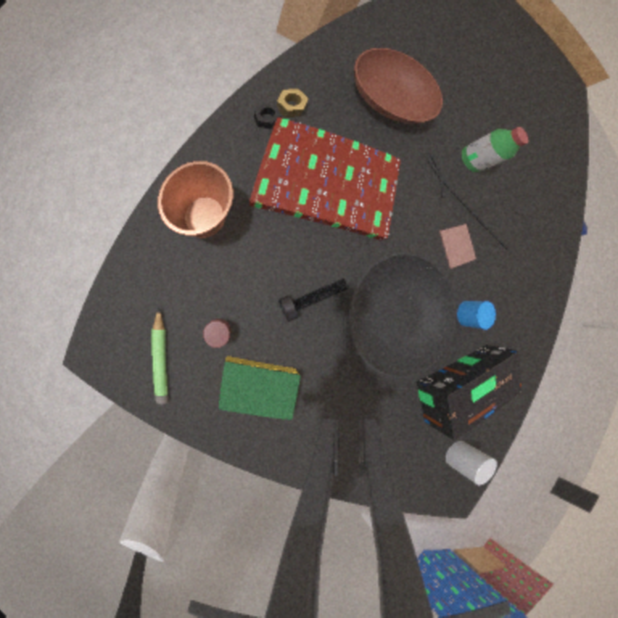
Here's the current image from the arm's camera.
Relative to my gripper, is the cup seen at 195,198 on the left or the right? Use a full sentence.
=> In the photo, the cup seen at 195,198 is found to the left of the gripper.
Which direction along each gripper axis, and how far, to get the fingertips on the spot at pixel 337,208, in centimetres? Use a full sentence.
=> The end effector reaches the spot at pixel 337,208 with its fingertips after moving 1.6 cm left, 11.0 cm up and 25.8 cm forward.
Need to know: does aligning with the book seen at 327,181 require a leftward move of the jaws? (Y/N)
=> Y
What lateral correction lines the TCP up with the cylinder seen at 216,332, in centimetres? Use a full sentence.
=> I need to move sideways to line up with the cylinder seen at 216,332, and the move is 14.6 cm left.
Tell me the distance from the viewpoint to the bolt seen at 309,298. Answer in centimetres. Use a full sentence.
=> In camera coordinates, the bolt seen at 309,298 has a depth of 34.5 cm.
Which way must you shift to be aligned with the bolt seen at 309,298: left or right? Use a full sentence.
=> With the gripper as reference, the bolt seen at 309,298 sits to the left.
Fingertips to the cylinder seen at 477,314, what's the distance, in centimetres? Use a full sentence.
=> The gap from the gripper tips to the cylinder seen at 477,314 is around 33.0 cm.
